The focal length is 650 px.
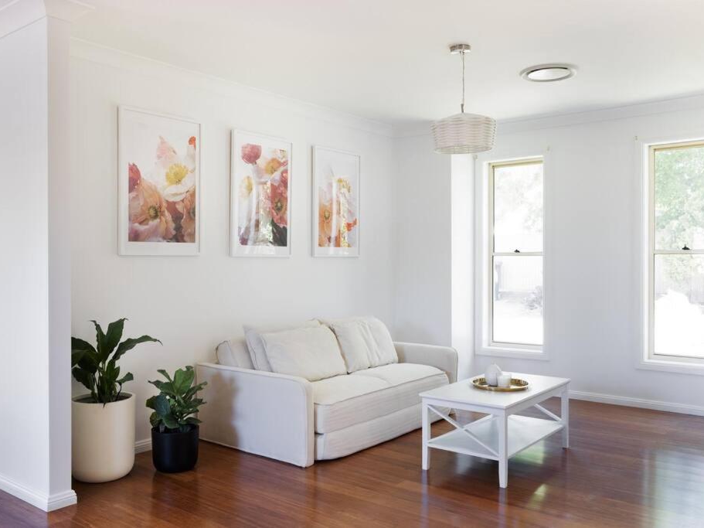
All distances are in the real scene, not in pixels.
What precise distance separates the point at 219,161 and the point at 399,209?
7.63 feet

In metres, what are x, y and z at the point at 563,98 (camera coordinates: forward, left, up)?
(5.29, -1.72, 1.34)

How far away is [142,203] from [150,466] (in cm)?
165

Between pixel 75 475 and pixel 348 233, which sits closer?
pixel 75 475

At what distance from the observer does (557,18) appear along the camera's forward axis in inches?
138

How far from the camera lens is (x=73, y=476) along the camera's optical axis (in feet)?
12.0

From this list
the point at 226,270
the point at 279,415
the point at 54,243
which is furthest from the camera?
the point at 226,270

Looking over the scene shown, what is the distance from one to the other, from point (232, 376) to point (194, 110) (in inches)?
73.6

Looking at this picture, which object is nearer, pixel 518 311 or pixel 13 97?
pixel 13 97

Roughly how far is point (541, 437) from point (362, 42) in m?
2.64

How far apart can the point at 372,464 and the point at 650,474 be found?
1633 millimetres

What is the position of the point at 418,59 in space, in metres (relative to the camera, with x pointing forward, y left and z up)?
(4.22, -0.43, 1.33)

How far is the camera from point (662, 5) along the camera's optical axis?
3.33 m

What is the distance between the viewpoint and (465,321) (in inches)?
253

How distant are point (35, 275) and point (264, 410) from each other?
1580 millimetres

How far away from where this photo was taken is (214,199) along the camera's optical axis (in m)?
4.73

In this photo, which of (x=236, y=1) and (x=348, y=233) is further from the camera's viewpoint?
(x=348, y=233)

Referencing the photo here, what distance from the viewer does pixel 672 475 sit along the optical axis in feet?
12.4

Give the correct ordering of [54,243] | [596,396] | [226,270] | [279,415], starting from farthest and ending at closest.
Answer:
[596,396], [226,270], [279,415], [54,243]

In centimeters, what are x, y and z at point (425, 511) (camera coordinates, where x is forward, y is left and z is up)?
(327, -37, -124)

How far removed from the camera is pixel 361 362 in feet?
16.6

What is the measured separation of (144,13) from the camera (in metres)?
3.47

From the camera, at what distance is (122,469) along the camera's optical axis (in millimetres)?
3697
